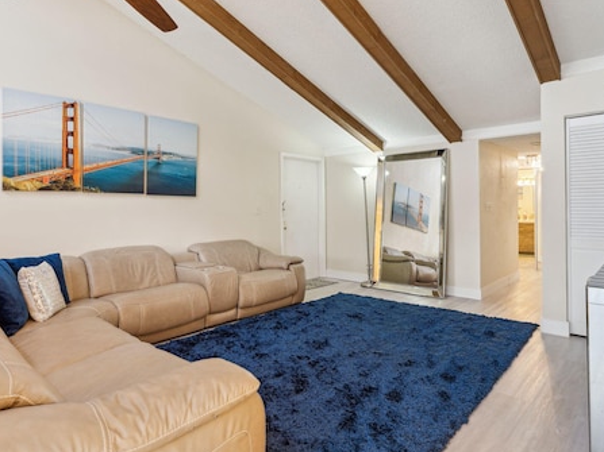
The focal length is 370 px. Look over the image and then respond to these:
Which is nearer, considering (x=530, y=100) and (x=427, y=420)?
(x=427, y=420)

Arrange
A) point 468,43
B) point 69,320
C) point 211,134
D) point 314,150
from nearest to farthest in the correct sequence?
point 69,320
point 468,43
point 211,134
point 314,150

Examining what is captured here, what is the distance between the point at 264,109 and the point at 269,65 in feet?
4.20

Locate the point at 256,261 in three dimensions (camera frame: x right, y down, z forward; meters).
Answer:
(-0.56, 0.42, 4.69)

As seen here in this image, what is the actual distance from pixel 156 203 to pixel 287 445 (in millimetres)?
3085

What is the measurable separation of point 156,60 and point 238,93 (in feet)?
3.64

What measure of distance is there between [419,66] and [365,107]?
1054mm

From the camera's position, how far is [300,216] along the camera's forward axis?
19.6 feet

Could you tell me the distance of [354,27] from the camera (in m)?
3.06

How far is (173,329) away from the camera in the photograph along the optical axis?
3336 mm

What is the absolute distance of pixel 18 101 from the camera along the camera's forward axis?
328cm

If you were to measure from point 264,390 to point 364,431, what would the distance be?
0.70 meters

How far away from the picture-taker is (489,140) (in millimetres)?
4645

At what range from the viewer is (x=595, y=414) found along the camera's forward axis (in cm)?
152

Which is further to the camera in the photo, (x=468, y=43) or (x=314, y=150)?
(x=314, y=150)

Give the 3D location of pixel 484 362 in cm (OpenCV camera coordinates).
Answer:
(135, 100, 274)

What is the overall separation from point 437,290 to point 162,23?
4139 millimetres

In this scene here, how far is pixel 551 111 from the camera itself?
3282mm

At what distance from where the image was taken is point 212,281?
3617mm

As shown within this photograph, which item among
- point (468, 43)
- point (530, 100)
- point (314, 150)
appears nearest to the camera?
point (468, 43)

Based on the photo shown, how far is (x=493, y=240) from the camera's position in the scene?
5003mm

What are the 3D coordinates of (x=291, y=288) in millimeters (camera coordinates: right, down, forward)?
(-112, 690, 4269)

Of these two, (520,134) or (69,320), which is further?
(520,134)
